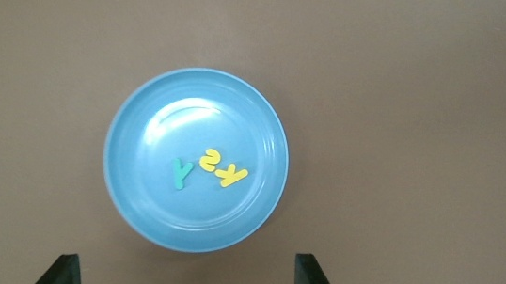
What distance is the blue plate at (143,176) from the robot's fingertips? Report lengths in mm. 247 mm
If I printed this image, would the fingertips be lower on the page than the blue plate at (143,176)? yes
